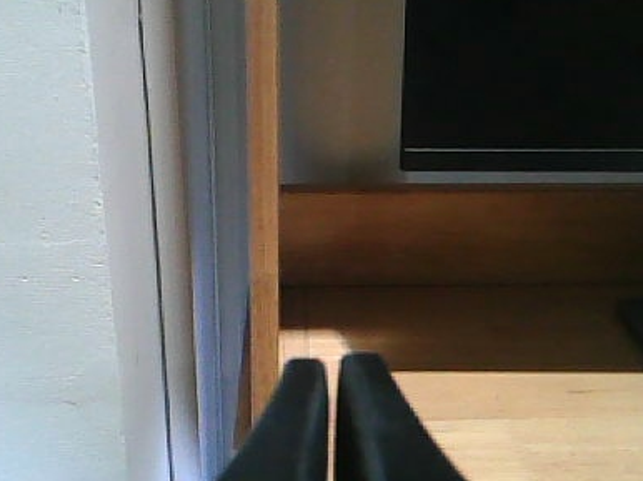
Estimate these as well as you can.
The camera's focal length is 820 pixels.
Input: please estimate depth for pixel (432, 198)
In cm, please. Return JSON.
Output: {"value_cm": 62.6}
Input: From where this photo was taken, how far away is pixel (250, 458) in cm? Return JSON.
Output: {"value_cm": 8.7}
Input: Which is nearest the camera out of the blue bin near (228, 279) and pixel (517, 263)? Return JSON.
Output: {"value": null}
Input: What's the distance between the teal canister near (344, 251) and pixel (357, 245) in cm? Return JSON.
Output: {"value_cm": null}
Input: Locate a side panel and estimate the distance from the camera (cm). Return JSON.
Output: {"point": [260, 127], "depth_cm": 35.4}
